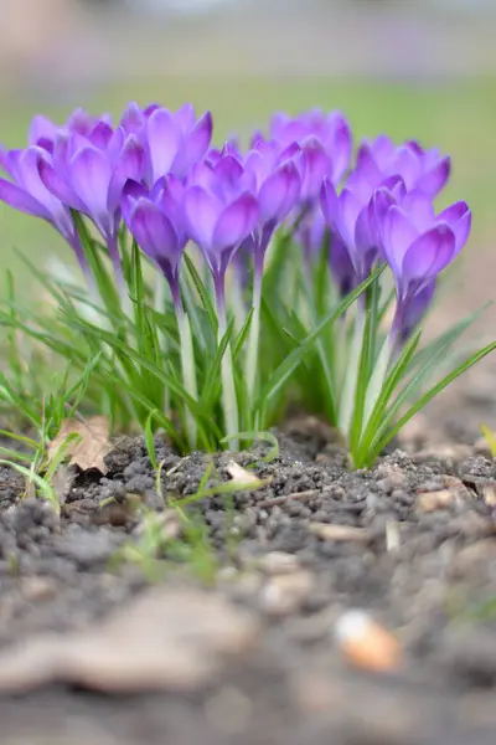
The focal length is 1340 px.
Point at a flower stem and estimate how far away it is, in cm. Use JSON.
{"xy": [227, 369], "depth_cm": 50.8}
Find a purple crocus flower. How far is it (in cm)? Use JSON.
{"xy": [96, 178], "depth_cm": 48.2}
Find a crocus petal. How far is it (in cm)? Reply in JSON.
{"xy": [93, 185], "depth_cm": 48.4}
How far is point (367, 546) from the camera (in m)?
0.455
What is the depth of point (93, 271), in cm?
53.0
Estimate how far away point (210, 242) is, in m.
0.478
